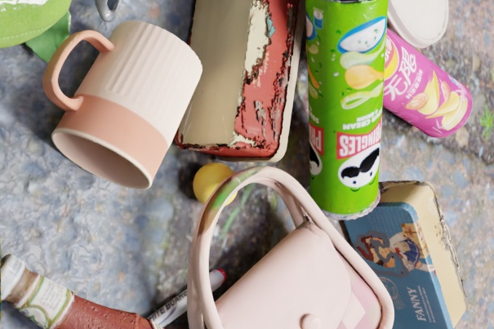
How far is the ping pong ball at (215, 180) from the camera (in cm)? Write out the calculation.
Edge pixels: (227, 165), (196, 199)
Actual size across the view ~ 4.0 cm
Size in pixels = sqrt((227 - 196)**2 + (199 - 165)**2) = 46 px
Focal length ~ 750 px
Distance from the camera = focal length * actual size / size in pixels = 750 * 4.0 / 46 = 65.2 cm
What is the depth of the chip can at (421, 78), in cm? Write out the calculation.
Edge pixels: (384, 52), (469, 117)
Actual size across the view ~ 11.1 cm
Size in pixels = sqrt((469 - 384)**2 + (117 - 52)**2) = 107 px
Distance from the camera = focal length * actual size / size in pixels = 750 * 11.1 / 107 = 77.8 cm
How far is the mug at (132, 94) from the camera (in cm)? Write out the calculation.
Edge pixels: (145, 22), (81, 168)
Actual size across the view ~ 12.2 cm
Size in pixels = sqrt((145 - 81)**2 + (168 - 22)**2) = 159 px
Distance from the camera = focal length * actual size / size in pixels = 750 * 12.2 / 159 = 57.5 cm
